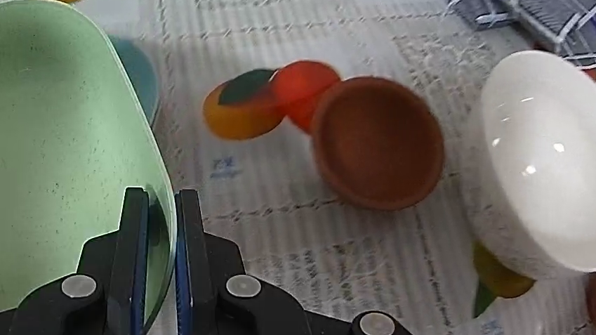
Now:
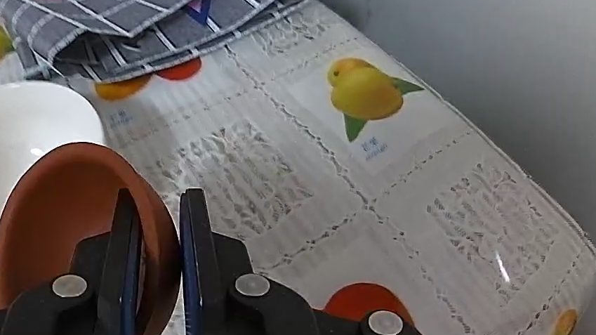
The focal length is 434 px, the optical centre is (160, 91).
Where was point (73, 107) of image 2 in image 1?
out of view
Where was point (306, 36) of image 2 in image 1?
out of view
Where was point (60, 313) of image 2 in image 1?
on the gripper
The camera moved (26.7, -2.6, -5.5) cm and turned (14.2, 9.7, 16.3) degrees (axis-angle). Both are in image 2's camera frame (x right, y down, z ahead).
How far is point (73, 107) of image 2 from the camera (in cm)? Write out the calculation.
Same point in image 1: out of view, so can't triangulate
Depth ≈ 24.4 cm
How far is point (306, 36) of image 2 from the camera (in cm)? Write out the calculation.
Same point in image 1: out of view, so can't triangulate
Depth ≈ 33.0 cm
